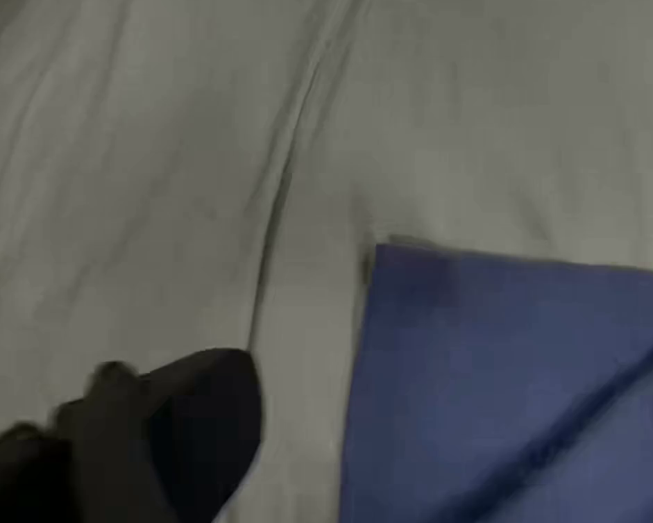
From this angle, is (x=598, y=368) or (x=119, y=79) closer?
(x=598, y=368)

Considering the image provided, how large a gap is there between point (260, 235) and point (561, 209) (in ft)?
0.544

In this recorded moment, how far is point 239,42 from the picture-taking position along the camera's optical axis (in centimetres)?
23.5

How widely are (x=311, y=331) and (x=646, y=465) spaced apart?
0.199 meters

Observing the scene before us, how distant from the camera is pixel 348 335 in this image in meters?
0.192

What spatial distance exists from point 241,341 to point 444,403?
0.101m

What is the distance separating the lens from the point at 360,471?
6.98 inches

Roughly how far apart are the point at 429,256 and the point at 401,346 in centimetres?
4.7

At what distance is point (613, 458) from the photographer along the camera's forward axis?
0.161 metres

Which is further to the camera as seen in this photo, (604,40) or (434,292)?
(604,40)

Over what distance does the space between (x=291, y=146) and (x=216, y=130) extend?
4.8 cm

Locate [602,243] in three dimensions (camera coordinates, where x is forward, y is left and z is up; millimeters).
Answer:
(186, -154, 5)

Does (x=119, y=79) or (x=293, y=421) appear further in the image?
(x=119, y=79)

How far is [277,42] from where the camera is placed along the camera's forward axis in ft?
0.762

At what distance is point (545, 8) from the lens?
0.224m

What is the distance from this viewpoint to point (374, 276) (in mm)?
195

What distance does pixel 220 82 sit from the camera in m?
0.229

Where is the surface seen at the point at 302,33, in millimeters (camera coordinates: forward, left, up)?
(233, 24, 145)

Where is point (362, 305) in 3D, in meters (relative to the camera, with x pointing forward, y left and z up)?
(0.194, -0.017, -0.022)

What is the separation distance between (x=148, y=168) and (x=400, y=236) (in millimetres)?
151

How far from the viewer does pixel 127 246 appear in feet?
0.698
